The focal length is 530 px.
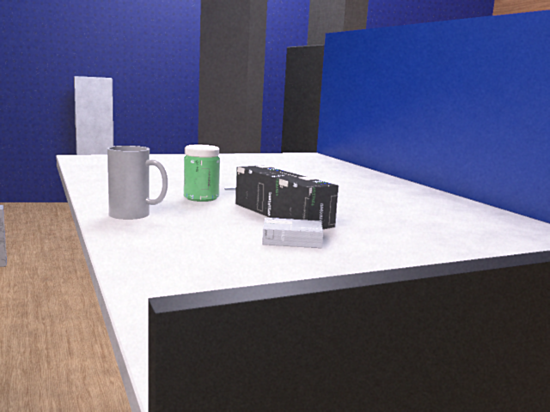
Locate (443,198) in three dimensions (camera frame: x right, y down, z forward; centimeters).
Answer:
(36.7, -1.6, 116.3)

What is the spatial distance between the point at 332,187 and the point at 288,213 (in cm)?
8.4

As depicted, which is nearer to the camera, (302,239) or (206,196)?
(302,239)

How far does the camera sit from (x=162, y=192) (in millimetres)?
867

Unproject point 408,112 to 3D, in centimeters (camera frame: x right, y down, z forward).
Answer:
(33.9, -23.9, 135.2)

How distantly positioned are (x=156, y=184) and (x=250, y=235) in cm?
40.3

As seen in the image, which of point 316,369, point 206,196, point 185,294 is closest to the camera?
point 185,294

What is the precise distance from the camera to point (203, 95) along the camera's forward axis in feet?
8.994

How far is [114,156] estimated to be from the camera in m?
0.843

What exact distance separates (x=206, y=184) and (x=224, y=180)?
0.228 m

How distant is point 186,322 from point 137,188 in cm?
61.6

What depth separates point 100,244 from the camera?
0.737 meters

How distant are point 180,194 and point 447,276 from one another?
2.571ft

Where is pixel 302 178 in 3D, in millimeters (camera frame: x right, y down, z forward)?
(48, -48, 911)

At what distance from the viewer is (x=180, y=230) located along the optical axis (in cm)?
82.2

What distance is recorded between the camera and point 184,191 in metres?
1.021

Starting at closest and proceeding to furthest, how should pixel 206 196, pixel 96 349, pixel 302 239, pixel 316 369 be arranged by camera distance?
1. pixel 316 369
2. pixel 302 239
3. pixel 206 196
4. pixel 96 349

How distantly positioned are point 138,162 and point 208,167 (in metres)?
0.172

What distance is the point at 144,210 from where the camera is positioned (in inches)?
34.64

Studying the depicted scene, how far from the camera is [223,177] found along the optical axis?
1.271 m

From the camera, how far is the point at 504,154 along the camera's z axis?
1.084m

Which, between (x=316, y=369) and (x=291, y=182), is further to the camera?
(x=291, y=182)

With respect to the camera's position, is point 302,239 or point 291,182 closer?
point 302,239
